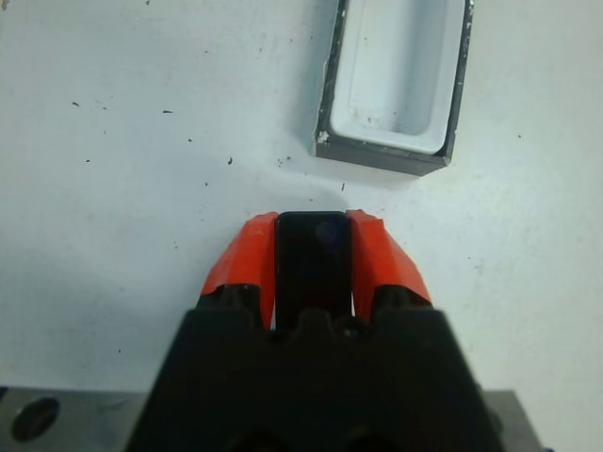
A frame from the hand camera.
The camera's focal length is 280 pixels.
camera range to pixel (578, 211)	13 centimeters
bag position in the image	bag not found
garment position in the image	garment not found
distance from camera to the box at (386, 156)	10 centimeters
